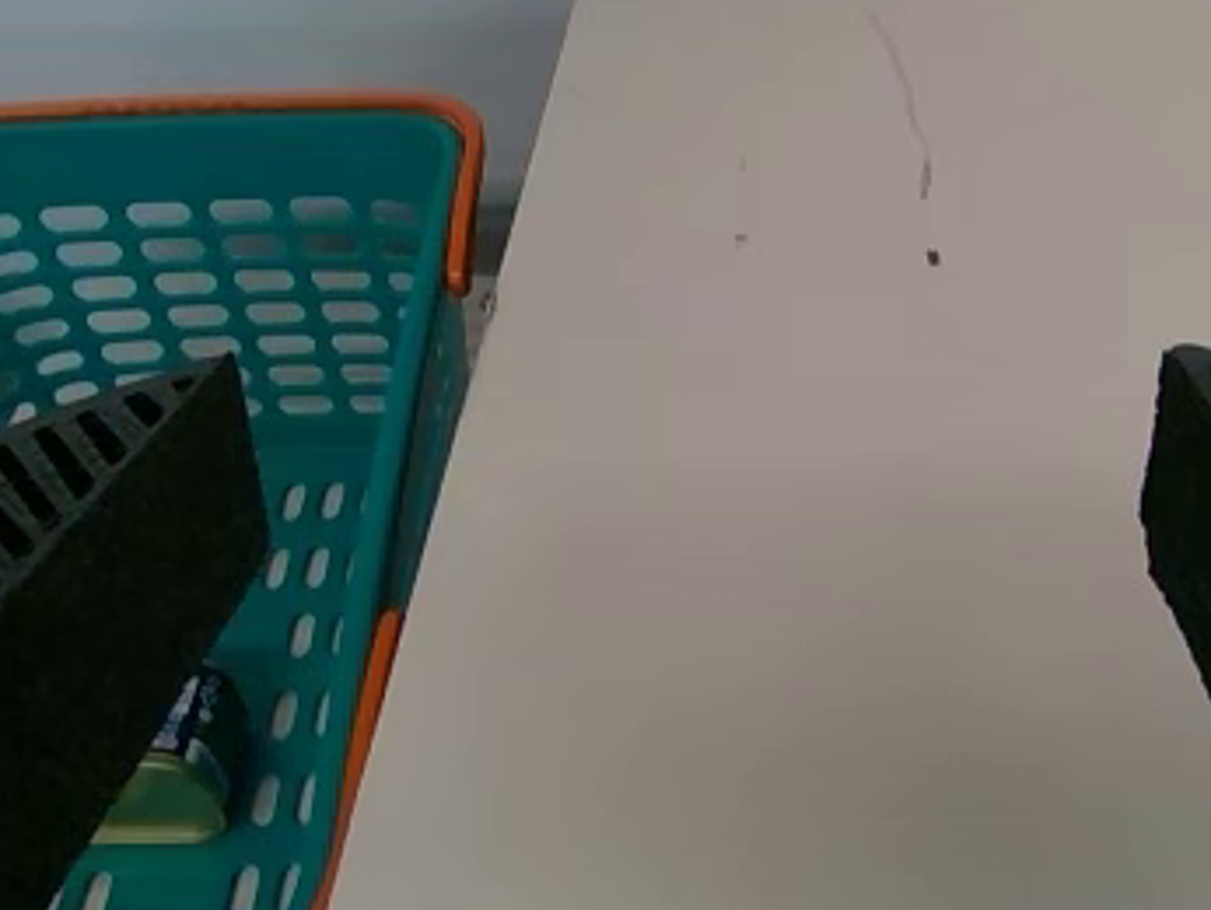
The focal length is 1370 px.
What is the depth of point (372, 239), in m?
0.565
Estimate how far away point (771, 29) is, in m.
0.484
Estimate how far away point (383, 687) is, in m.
0.342
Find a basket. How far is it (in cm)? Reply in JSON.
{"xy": [390, 152], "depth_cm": 53.3}
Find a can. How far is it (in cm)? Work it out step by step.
Location: (187, 757)
Edge pixels: (154, 844), (238, 702)
Apparent span = sqrt((238 - 154)**2 + (844 - 702)**2) = 165 px
Physical span ~ 6.1 cm
Depth = focal length * physical span / apparent span = 1370 * 6.1 / 165 = 50.6 cm
